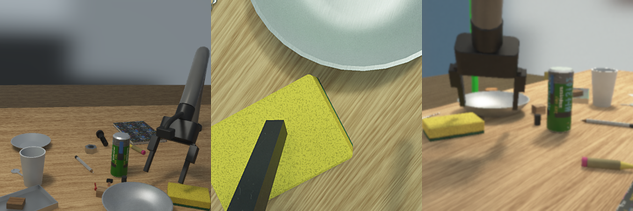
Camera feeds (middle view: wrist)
**How far do I need to slide sideways to line up with the sponge at (303, 146) (cm)?**
4.4 to the left

**How far does the hand have to reach forward to get level with the sponge at (303, 146) (cm)? Just the number.**
0.9

